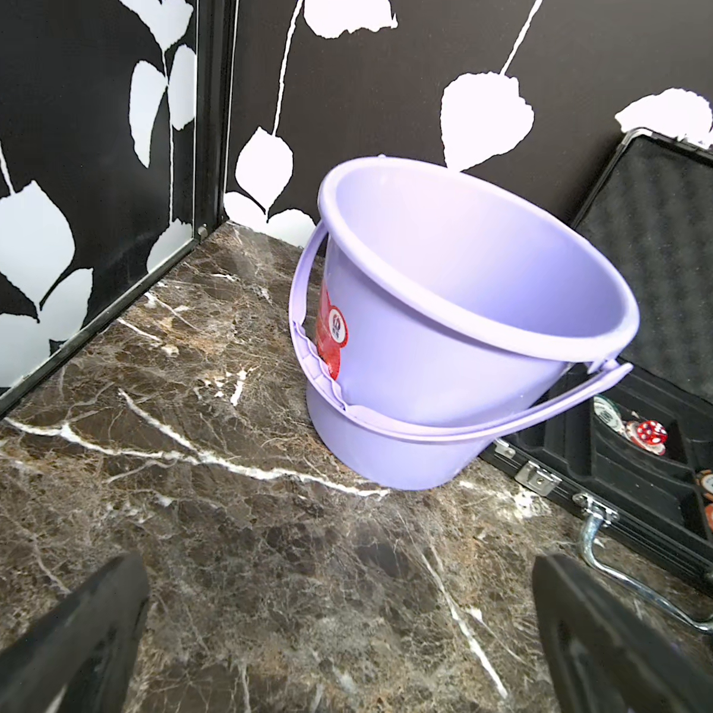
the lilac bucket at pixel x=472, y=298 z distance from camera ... 35.6 cm
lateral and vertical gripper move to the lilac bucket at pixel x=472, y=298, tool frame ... right by 12.0 cm and down by 3.7 cm
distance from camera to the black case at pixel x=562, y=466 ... 33.1 cm
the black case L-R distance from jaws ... right by 18.8 cm
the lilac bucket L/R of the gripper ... right
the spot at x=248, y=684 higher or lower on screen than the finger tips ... lower
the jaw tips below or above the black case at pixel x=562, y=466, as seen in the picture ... below
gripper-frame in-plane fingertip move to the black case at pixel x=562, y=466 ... right by 18.8 cm and down by 14.5 cm
